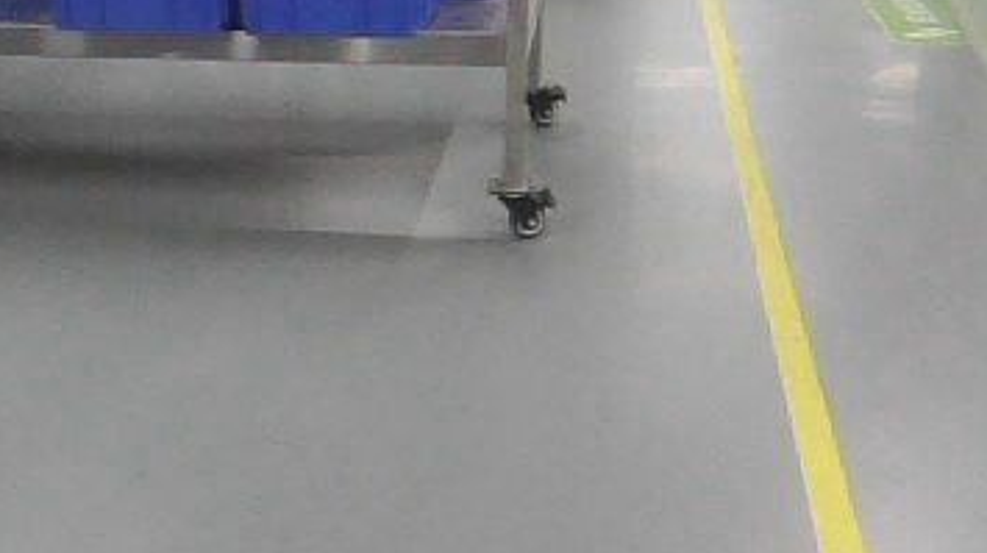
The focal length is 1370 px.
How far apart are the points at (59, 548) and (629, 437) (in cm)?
77.6
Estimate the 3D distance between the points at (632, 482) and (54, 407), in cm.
87.1
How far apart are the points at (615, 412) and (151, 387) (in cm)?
68.5
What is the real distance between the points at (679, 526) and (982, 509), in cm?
40.1
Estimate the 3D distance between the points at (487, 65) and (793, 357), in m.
0.779
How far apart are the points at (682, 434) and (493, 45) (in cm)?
92.3
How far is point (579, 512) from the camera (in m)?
1.788
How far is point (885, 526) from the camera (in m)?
1.685
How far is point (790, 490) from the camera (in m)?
1.778
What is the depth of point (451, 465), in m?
1.880
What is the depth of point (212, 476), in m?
1.851
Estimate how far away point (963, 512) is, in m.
1.730
